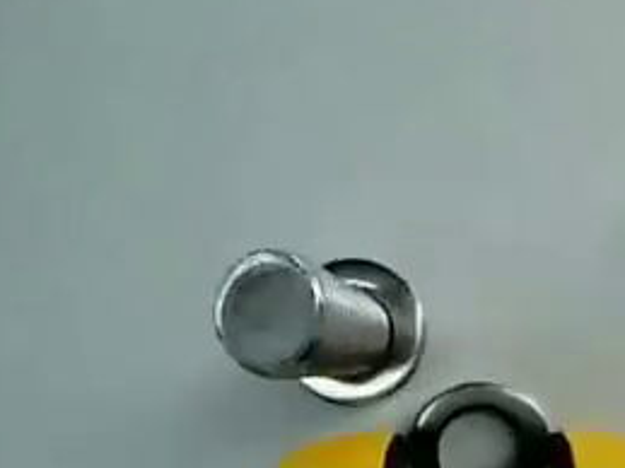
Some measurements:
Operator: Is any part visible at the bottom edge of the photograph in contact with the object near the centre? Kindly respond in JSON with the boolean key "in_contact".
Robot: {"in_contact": false}
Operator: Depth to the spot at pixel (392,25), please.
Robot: about 6.2 inches
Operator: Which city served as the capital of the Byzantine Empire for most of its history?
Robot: Constantinople served as the capital of the Byzantine Empire for most of its history.
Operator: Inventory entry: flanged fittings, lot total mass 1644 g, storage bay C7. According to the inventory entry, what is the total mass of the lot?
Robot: The total mass of the lot is 1644 g.
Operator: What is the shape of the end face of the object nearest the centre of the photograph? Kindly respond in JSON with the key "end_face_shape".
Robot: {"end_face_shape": "round"}
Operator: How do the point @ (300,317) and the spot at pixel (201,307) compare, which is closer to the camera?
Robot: the point @ (300,317)
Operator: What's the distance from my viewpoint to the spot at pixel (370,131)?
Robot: about 5.8 inches
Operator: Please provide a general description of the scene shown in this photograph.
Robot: The photograph shows a plain, pale grey surface with a shiny metal piece near the centre, consisting of a short cylinder with a round end and a circular flange at its base. At the lower right edge, a second rounded metallic part is partly visible, with dark pieces on either side of it and yellow areas beyond. The rest of the view is empty.
